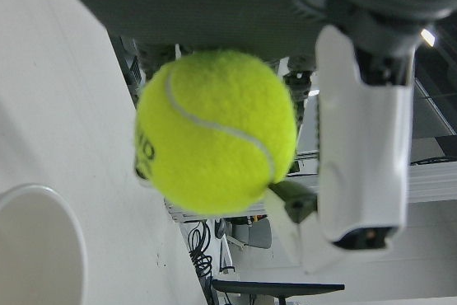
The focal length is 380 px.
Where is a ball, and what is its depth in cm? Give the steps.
Pixel: (216, 126)
Opposite edges: (213, 51), (218, 214)
Size in the image = sqrt((218 - 213)**2 + (214 - 51)**2) = 163 px
Physical size ~ 4.9 cm
Depth = focal length * physical size / size in the image = 380 * 4.9 / 163 = 11.4 cm
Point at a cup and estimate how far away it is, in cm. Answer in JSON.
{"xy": [19, 252], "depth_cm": 23.8}
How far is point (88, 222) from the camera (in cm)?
41.7
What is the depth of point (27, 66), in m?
0.341
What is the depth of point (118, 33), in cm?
9.5
